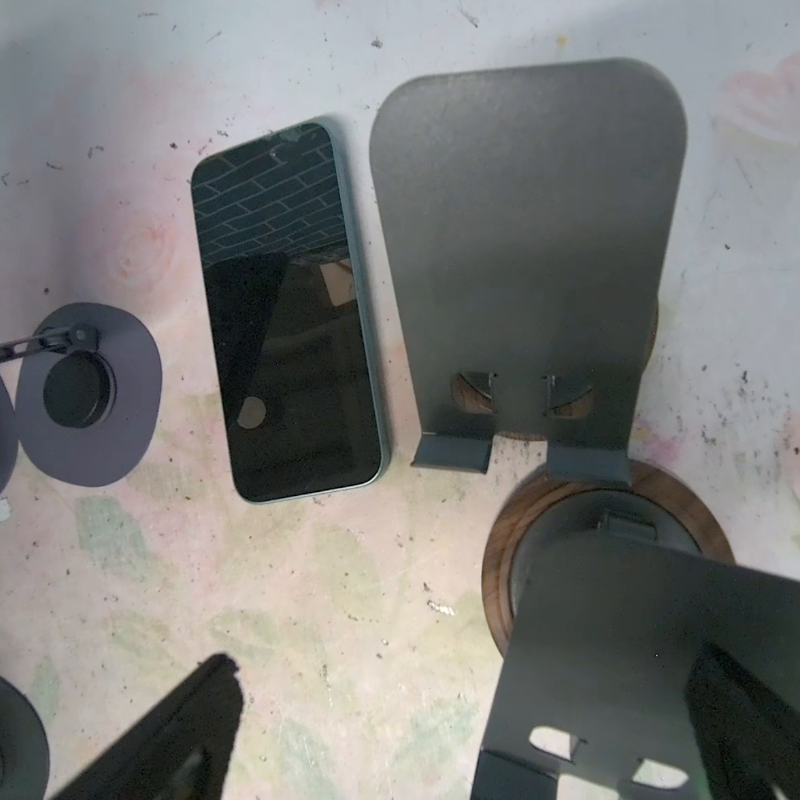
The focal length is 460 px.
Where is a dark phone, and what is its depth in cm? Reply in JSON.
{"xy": [279, 260], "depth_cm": 20.1}
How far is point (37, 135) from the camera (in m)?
0.237
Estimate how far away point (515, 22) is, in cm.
19.6
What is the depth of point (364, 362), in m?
0.193
